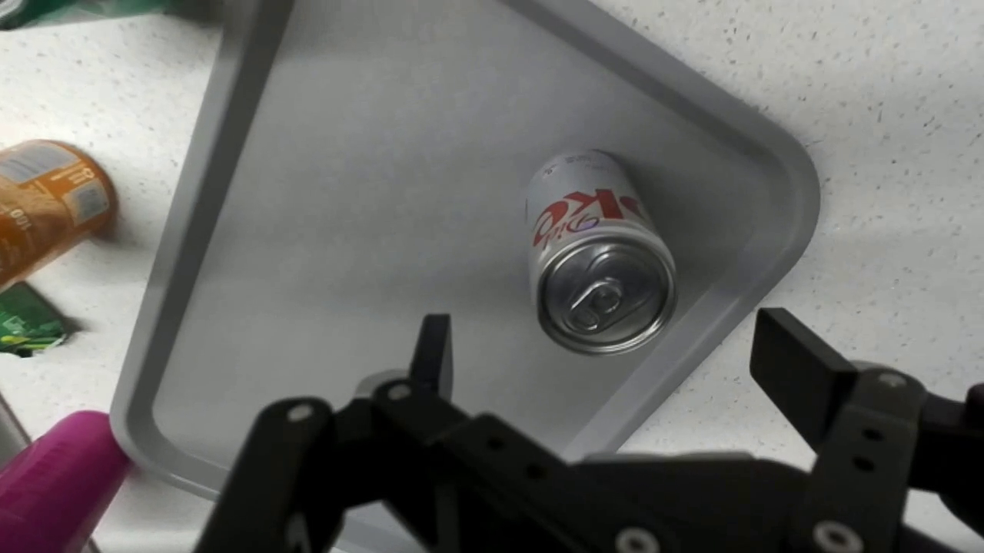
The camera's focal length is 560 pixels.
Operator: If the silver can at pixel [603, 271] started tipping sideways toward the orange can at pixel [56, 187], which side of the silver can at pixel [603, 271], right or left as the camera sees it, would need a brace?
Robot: Left
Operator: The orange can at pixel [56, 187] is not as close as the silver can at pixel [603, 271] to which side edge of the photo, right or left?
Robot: Right
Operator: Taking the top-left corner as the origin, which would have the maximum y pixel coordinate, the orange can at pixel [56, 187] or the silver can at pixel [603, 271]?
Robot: The silver can
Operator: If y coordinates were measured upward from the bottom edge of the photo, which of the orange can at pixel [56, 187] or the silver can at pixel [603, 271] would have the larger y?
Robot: The orange can
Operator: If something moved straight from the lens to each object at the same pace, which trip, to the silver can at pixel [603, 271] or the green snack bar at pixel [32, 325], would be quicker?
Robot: The silver can
